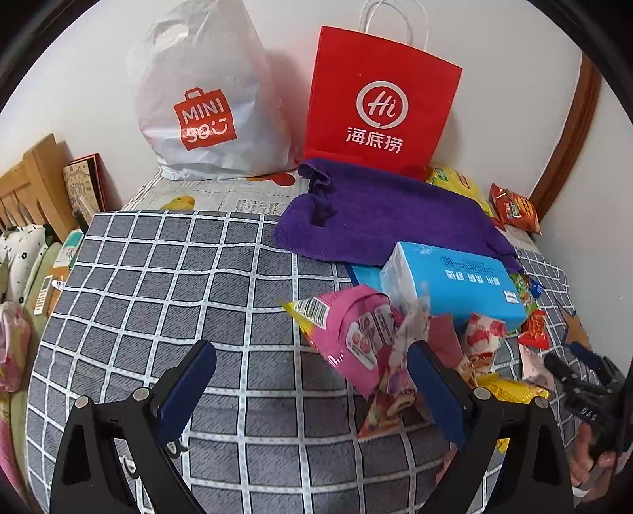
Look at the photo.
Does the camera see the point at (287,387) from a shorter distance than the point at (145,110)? yes
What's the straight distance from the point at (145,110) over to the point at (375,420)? It comes to 48.8 cm.
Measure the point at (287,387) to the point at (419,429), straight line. Looks like 11.5 cm.
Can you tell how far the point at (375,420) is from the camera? About 14.4 cm.
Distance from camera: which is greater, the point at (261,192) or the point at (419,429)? The point at (261,192) is more distant.
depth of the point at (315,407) Roughly 16.4 cm.
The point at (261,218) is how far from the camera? Approximately 28.9 cm.
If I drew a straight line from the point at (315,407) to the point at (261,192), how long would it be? approx 30.1 cm
